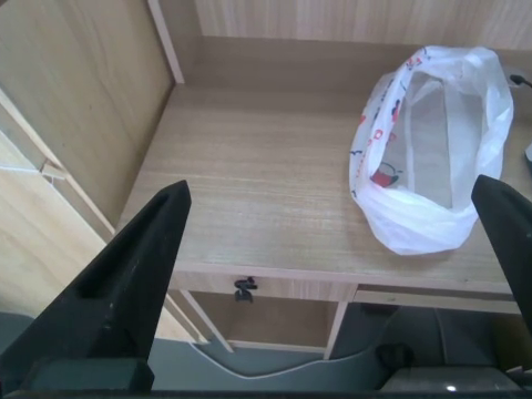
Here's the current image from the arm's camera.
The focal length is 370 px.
[request] The white shopping bag: how wide? No need to be exact.
[reply] 18 centimeters
